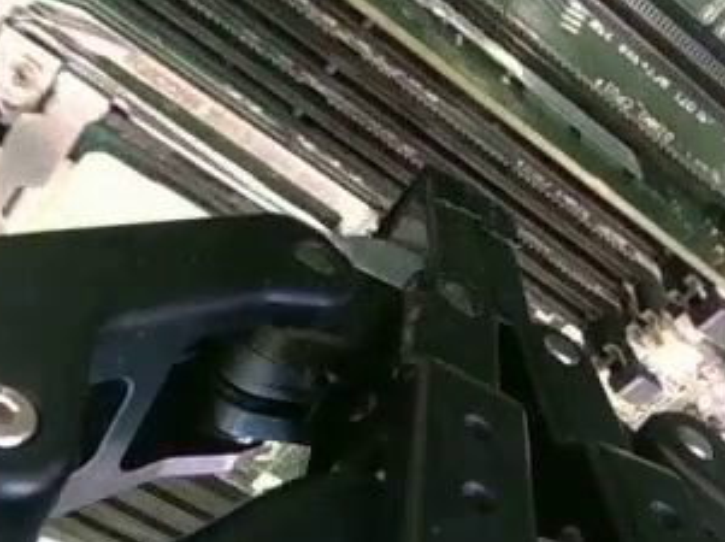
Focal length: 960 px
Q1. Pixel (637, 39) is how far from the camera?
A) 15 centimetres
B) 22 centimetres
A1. A

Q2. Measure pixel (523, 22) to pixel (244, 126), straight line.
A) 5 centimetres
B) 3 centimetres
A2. A

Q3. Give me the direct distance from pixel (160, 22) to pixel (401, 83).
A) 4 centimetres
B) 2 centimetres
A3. A

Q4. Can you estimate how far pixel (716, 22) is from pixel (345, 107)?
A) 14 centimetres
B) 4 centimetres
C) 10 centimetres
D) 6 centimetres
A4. D

